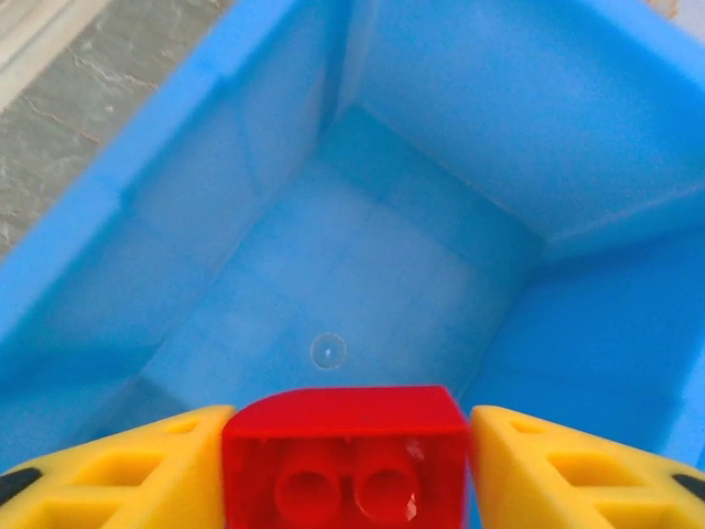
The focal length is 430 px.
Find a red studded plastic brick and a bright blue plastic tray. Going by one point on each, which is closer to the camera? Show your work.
Red studded plastic brick: at (360, 457), depth ~ 7.4 cm
Bright blue plastic tray: at (390, 192), depth ~ 21.2 cm
Compare the depths: 7.4 < 21.2
Answer: red studded plastic brick
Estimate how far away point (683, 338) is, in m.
0.11
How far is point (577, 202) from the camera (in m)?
0.18
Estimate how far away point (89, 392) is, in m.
0.15
